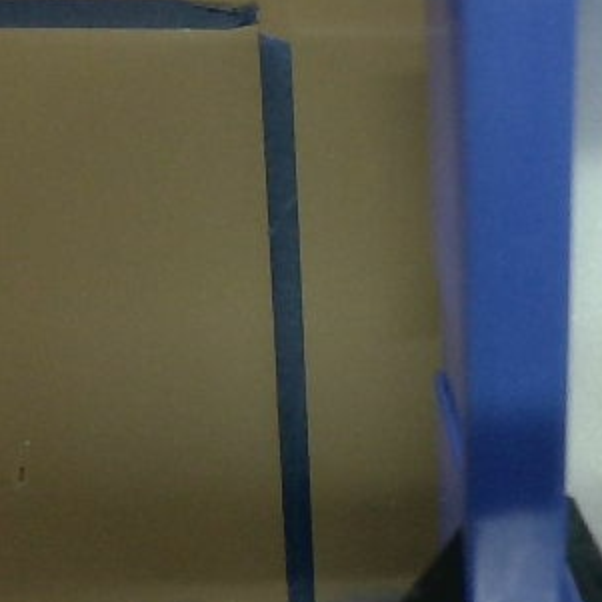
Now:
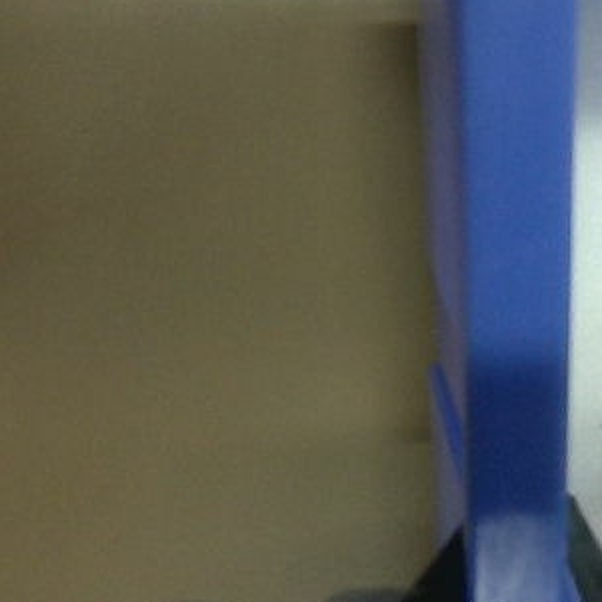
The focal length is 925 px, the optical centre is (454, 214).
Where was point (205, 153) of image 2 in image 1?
out of view
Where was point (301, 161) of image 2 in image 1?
out of view
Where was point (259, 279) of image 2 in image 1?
out of view
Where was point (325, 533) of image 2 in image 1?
out of view
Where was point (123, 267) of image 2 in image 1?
out of view
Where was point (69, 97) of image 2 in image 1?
out of view
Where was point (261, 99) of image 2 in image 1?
out of view
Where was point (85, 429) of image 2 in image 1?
out of view
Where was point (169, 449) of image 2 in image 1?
out of view
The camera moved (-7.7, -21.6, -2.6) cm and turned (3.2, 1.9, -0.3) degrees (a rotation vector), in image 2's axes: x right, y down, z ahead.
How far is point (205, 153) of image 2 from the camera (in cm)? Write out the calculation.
Match in image 1: out of view, so can't triangulate
Depth ≈ 27.5 cm
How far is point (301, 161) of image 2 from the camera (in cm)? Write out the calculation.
Match in image 1: out of view, so can't triangulate
Depth ≈ 28.0 cm
